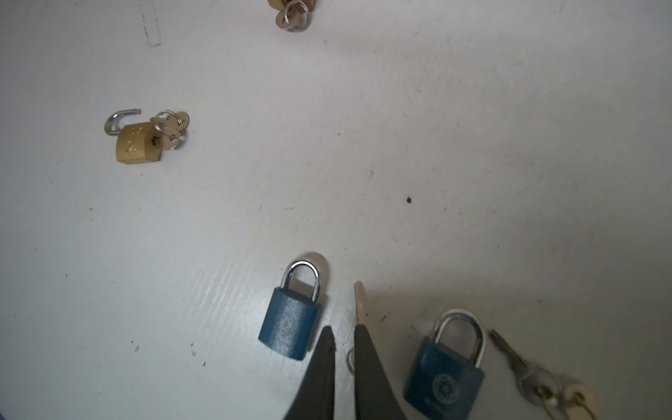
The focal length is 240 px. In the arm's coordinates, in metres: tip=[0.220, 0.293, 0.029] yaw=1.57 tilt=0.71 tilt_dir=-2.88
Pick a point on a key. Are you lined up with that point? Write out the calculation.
Key: pixel (358, 309)
Where the gripper would land if lowered straight down: (351, 324)
Gap right in the image ≈ 0.003 m
Gap up in the image ≈ 0.007 m
Image right, in the arm's axes = (cos(yaw), sin(yaw)) = (cos(1.57), sin(1.57)) = (0.001, 1.000)
Image up, in the arm's axes = (-sin(yaw), cos(yaw)) = (-1.000, 0.001)
Move = gap right × image right + gap up × image up = 0.003 × (0.001, 1.000) + 0.007 × (-1.000, 0.001) = (-0.007, 0.003) m
New position = tip + move = (0.220, 0.293) + (-0.007, 0.003) = (0.213, 0.296) m
Distance to move = √((-0.007)² + 0.003²) = 0.008 m
Lined up (within 0.02 m)? 0.008 < 0.02, so yes
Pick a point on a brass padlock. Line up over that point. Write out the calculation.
Brass padlock: pixel (139, 140)
Where the gripper would land if lowered straight down: (351, 324)
Gap right in the image ≈ -0.135 m
Gap up in the image ≈ 0.100 m
Image right, in the arm's axes = (cos(yaw), sin(yaw)) = (cos(1.57), sin(1.57)) = (0.001, 1.000)
Image up, in the arm's axes = (-sin(yaw), cos(yaw)) = (-1.000, 0.001)
Move = gap right × image right + gap up × image up = -0.135 × (0.001, 1.000) + 0.100 × (-1.000, 0.001) = (-0.100, -0.135) m
New position = tip + move = (0.220, 0.293) + (-0.100, -0.135) = (0.120, 0.158) m
Distance to move = √((-0.100)² + (-0.135)²) = 0.168 m
Lined up to begin with (within 0.02 m)? 0.168 ≥ 0.02, so no
